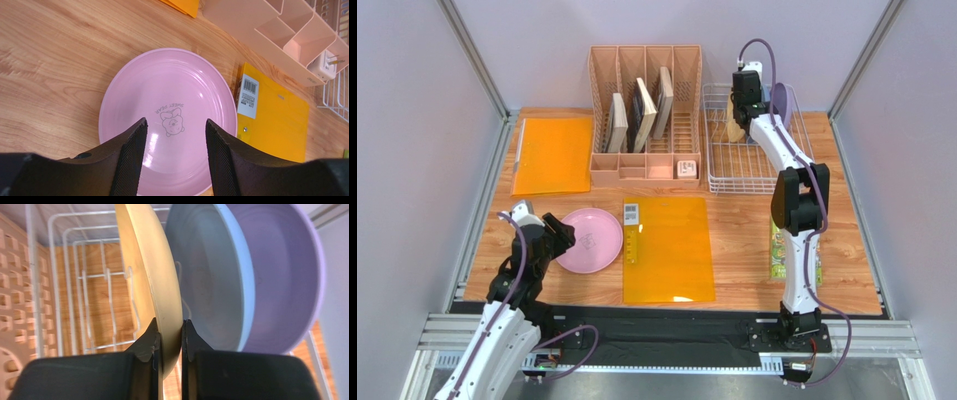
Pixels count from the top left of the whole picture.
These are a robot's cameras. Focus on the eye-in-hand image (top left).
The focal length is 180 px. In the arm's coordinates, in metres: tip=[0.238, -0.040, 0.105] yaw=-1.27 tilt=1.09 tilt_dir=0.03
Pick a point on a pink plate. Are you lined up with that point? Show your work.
Pink plate: pixel (168, 122)
Spot straight below the gripper: (142, 123)
Error right in the image ≈ 0.034 m
Error up in the image ≈ 0.002 m
Image right, in the arm's axes = (cos(yaw), sin(yaw)) = (cos(-1.27), sin(-1.27)) = (0.296, -0.955)
Image up, in the arm's axes = (-sin(yaw), cos(yaw)) = (0.955, 0.296)
Move = error right × image right + error up × image up = 0.034 × (0.296, -0.955) + 0.002 × (0.955, 0.296) = (0.012, -0.032) m
Goal = tip + move = (0.238, -0.040) + (0.012, -0.032) = (0.250, -0.072) m
Distance to move = √(0.012² + (-0.032)²) = 0.034 m
Lined up (within 0.02 m)? 0.034 ≥ 0.02, so no
